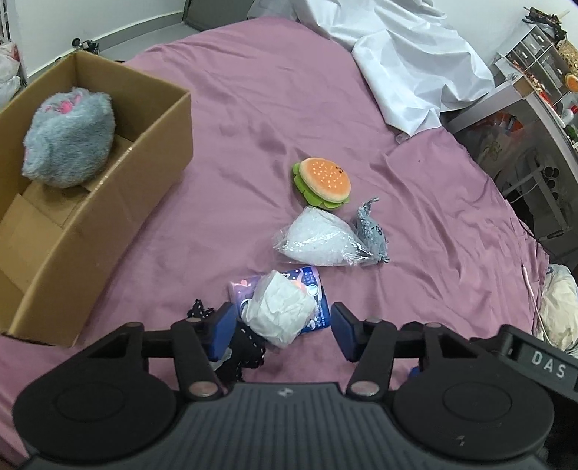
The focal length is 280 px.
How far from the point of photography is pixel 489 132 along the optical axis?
2.172ft

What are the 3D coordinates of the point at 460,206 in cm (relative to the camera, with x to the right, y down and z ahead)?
(26.7, -4.6, 37.0)

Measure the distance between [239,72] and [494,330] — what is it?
0.519 metres

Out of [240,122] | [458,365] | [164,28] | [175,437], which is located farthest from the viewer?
[164,28]

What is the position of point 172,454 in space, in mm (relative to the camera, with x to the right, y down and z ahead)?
(-22, 41, 36)

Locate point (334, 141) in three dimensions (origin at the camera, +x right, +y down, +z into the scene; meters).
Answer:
(0.057, -0.116, 0.327)

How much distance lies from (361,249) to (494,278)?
0.298 meters

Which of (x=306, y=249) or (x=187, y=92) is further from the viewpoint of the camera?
(x=306, y=249)

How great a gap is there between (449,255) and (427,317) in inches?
4.15

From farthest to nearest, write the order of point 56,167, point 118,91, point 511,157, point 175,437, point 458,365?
1. point 511,157
2. point 118,91
3. point 56,167
4. point 458,365
5. point 175,437

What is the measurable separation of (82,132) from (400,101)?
0.473 meters

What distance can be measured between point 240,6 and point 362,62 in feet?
3.113

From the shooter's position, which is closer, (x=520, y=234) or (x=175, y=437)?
(x=175, y=437)

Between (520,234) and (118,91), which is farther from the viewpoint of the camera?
(520,234)

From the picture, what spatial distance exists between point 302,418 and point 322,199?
22.1cm

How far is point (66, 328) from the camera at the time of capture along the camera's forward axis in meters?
0.126

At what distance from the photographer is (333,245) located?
0.218 metres

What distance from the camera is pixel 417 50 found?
0.480 m

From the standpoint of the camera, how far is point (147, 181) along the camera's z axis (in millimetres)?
170

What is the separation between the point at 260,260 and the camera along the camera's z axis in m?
0.231

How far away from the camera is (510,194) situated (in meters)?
0.728

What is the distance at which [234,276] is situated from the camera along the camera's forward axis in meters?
0.219

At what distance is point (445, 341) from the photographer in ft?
0.264
